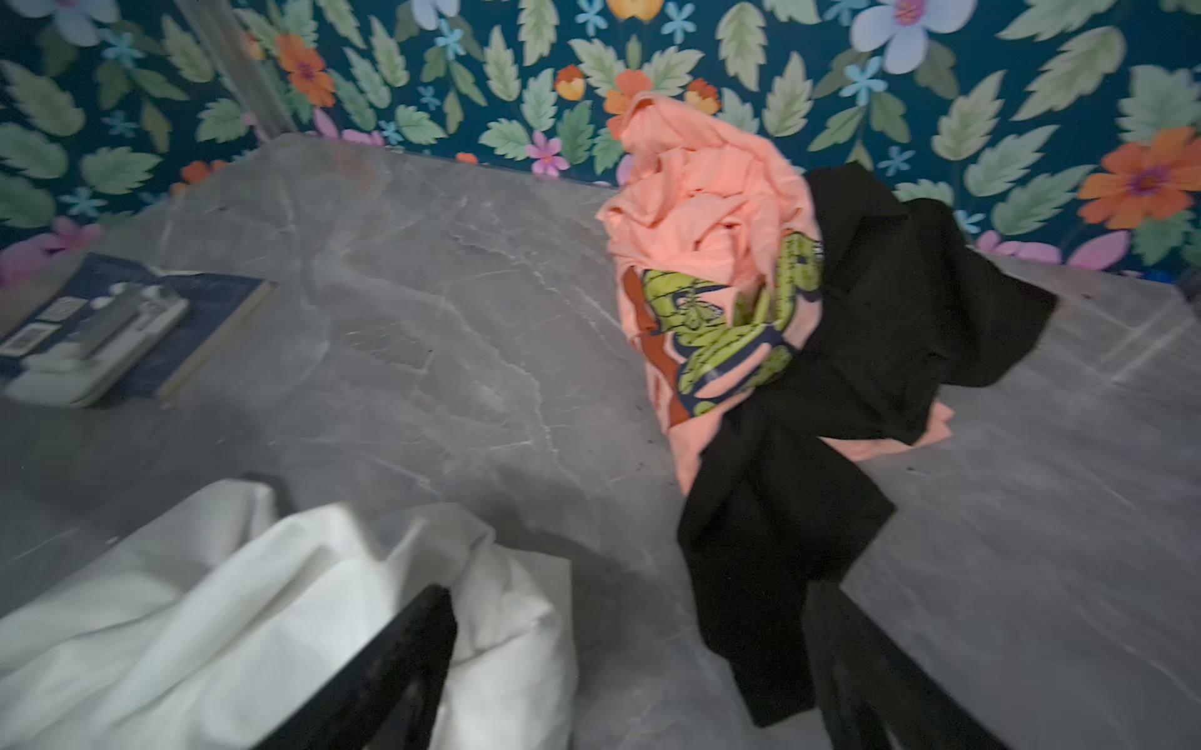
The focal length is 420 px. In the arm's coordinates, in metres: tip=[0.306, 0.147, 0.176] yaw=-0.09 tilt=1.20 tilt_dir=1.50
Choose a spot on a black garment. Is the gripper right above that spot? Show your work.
Black garment: at (927, 319)
Going straight down, the gripper lands at: (637, 694)
Gap right in the image ≈ 0.218 m
Gap up in the image ≈ 0.201 m
Image right, in the arm's axes = (cos(yaw), sin(yaw)) = (cos(-0.09), sin(-0.09)) = (0.996, -0.090)
Image up, in the arm's axes = (-sin(yaw), cos(yaw)) = (0.090, 0.996)
Move = gap right * image right + gap up * image up = 0.218 * (0.996, -0.090) + 0.201 * (0.090, 0.996) = (0.235, 0.181) m
New position = tip + move = (0.306, 0.147) + (0.235, 0.181) = (0.541, 0.328) m
Distance to move = sqrt(0.235^2 + 0.181^2) = 0.297 m
Lined up (within 0.02 m)? 0.297 >= 0.02, so no
